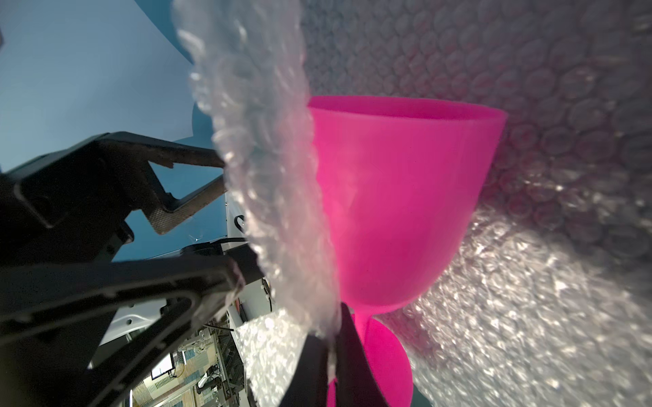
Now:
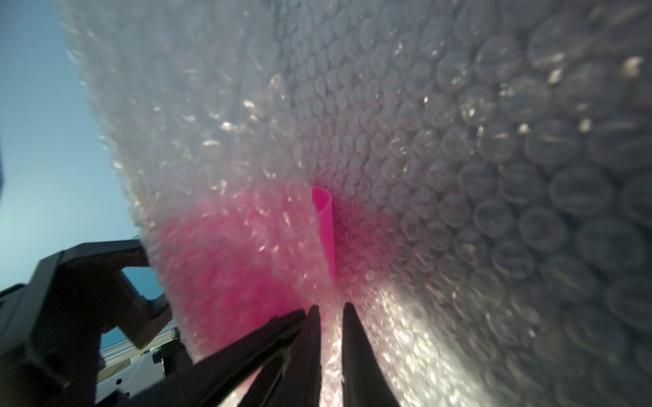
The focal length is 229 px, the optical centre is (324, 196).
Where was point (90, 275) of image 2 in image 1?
moved
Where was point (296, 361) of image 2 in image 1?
on the gripper
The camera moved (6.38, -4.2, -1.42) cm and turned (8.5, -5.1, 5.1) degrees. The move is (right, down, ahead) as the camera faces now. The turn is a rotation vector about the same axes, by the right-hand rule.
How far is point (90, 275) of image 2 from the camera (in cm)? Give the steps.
Match in image 1: it moved, so can't triangulate
Depth by eye ≈ 10.9 cm
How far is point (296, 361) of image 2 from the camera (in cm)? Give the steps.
Match in image 1: it moves with the camera, so can't triangulate
Depth by eye ≈ 7.0 cm
